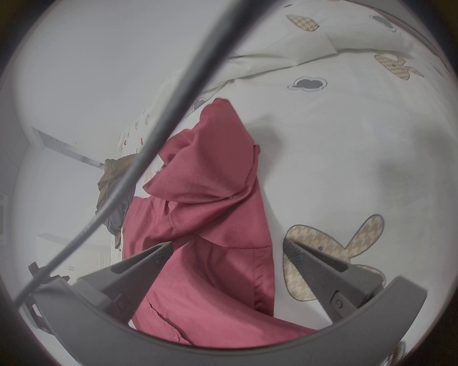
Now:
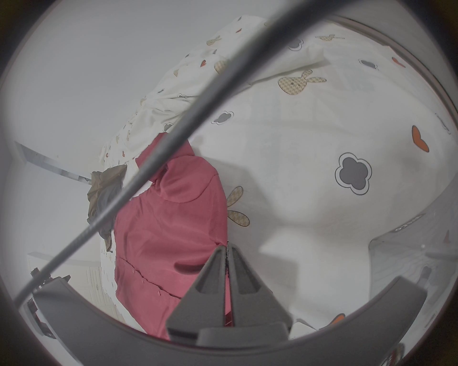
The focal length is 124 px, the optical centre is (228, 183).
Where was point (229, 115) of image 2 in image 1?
[318, 82]
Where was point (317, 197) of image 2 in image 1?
out of view
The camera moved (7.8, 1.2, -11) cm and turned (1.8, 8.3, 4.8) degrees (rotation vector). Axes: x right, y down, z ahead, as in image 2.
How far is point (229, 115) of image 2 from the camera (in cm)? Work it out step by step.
In image 1: (318, 82)
Lens distortion: too large to triangulate
Estimated depth ≈ 22.5 cm
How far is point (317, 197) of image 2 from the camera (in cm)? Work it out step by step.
In image 1: out of view, so can't triangulate
Estimated depth ≈ 11.9 cm
